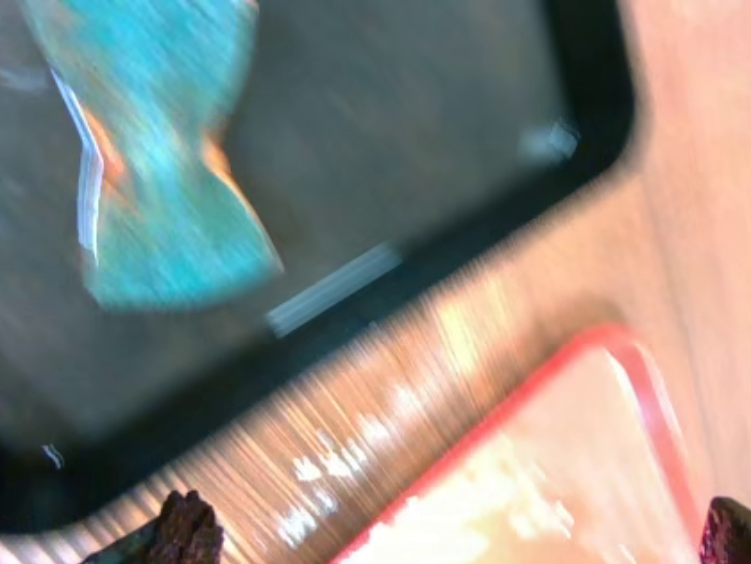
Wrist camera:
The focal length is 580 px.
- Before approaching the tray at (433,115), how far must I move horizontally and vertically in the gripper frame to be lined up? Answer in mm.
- Go 10 mm left and 45 mm up.
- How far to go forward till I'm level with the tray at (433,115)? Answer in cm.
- 17.1 cm in the pointing direction.
